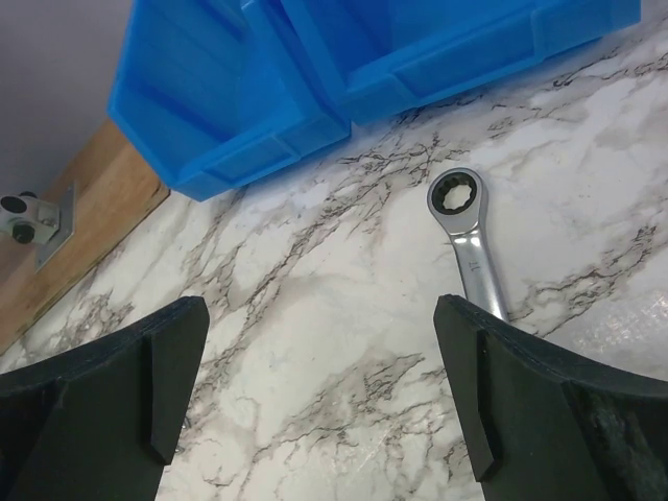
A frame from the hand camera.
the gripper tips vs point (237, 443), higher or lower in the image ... higher
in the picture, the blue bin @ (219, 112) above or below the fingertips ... above
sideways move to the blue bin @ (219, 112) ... 9.9 cm to the left
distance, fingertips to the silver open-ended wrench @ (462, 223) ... 11.1 cm
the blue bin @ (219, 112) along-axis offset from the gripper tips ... 26.0 cm
